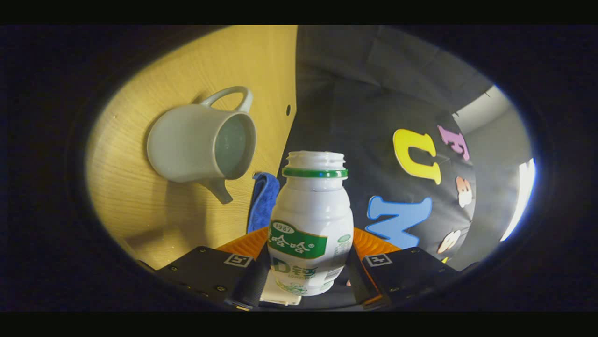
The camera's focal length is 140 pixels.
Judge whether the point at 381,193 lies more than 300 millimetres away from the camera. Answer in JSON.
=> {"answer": true}
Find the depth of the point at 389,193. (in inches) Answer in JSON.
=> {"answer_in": 20.5}
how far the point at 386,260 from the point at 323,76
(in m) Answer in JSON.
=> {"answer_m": 0.813}
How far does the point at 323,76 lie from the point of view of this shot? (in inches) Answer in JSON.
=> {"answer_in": 20.4}
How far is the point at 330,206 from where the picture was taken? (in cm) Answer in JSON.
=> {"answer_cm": 8.3}
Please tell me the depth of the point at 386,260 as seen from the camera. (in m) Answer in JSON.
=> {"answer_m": 0.060}
